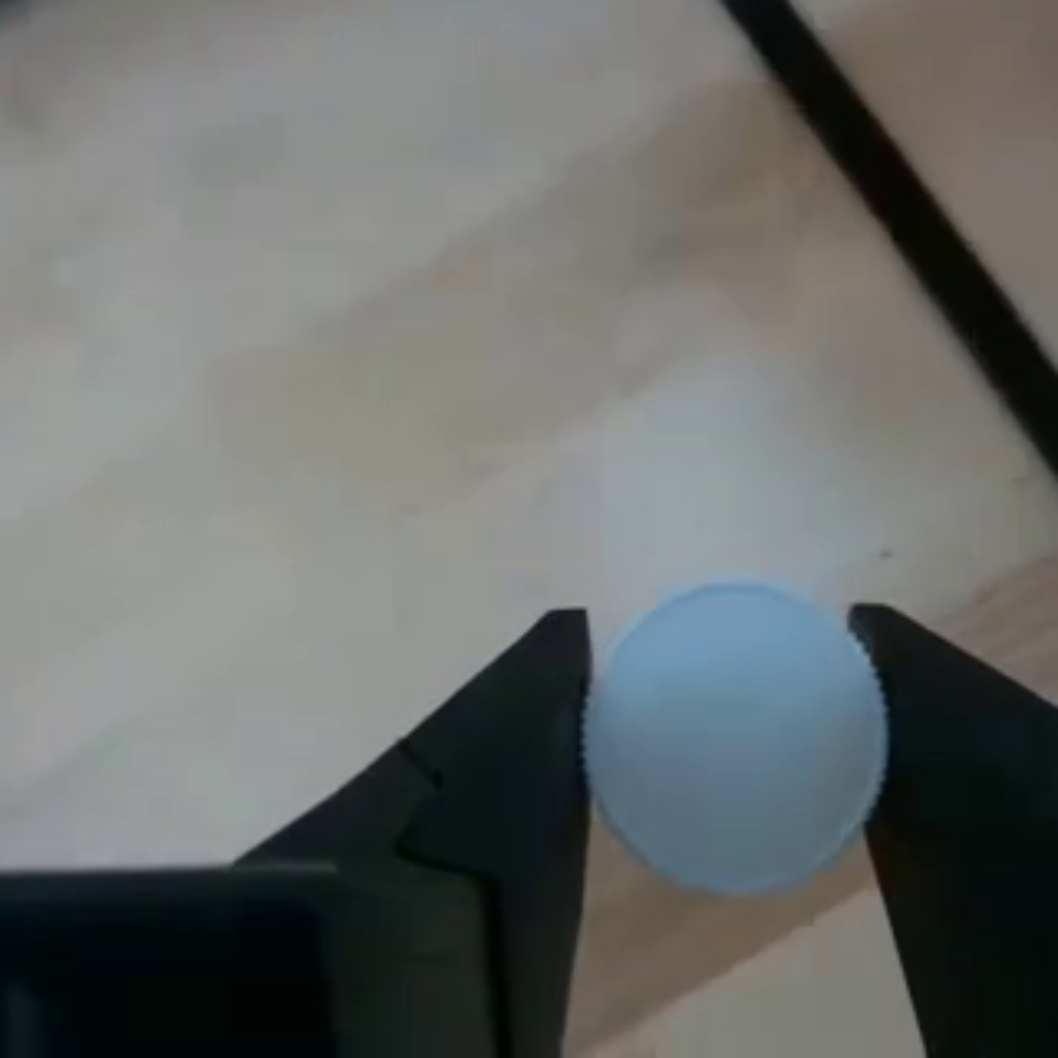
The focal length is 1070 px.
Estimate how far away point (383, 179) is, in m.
0.198
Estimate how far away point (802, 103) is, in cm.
19.4
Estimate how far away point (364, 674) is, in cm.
17.7
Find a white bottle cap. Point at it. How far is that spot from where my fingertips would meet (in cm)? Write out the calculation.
Where the fingertips would meet: pixel (712, 661), depth ≈ 11.0 cm
White bottle cap: pixel (739, 716), depth ≈ 8.9 cm
Forward = object depth - fingertip depth = 8.9 - 11.0 = -2.1 cm
Right of the fingertips ≈ 0.0 cm
Down from the fingertips ≈ 0.1 cm
Distance = sqrt(forward^2 + right^2 + down^2) = sqrt((-2.1)^2 + 0.0^2 + 0.1^2) = 2.1 cm
